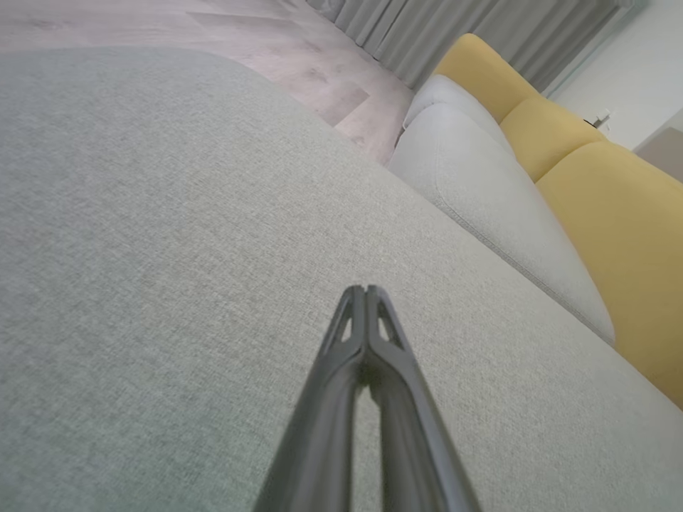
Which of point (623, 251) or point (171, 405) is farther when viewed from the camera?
point (623, 251)

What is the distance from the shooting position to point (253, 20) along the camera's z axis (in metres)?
1.864

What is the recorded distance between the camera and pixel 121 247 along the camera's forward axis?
0.539 feet

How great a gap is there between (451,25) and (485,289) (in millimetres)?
3556

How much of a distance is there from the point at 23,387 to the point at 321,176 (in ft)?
0.781

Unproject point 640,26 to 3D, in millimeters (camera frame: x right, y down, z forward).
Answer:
(2055, -1591, 2209)

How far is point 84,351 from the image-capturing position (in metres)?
0.130

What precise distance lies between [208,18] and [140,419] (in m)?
1.818

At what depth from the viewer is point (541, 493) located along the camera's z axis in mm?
196

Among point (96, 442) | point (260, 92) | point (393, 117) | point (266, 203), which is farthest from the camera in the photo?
point (393, 117)

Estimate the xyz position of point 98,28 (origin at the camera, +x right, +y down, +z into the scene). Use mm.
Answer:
(-673, -631, 989)

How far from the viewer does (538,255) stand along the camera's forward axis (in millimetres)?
661

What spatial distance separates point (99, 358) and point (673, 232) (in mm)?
1123

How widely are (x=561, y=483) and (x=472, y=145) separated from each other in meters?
0.930

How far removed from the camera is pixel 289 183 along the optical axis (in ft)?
0.880

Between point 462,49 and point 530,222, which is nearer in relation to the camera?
point 530,222

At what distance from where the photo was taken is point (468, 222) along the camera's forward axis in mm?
610

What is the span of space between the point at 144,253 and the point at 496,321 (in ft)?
0.886

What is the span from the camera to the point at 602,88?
2.181 metres

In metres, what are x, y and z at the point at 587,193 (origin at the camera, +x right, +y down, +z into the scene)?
(0.877, -0.225, 1.178)

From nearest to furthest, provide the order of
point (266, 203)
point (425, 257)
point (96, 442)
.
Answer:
point (96, 442) → point (266, 203) → point (425, 257)

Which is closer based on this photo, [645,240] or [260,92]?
[260,92]

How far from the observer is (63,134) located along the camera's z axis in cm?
19.3
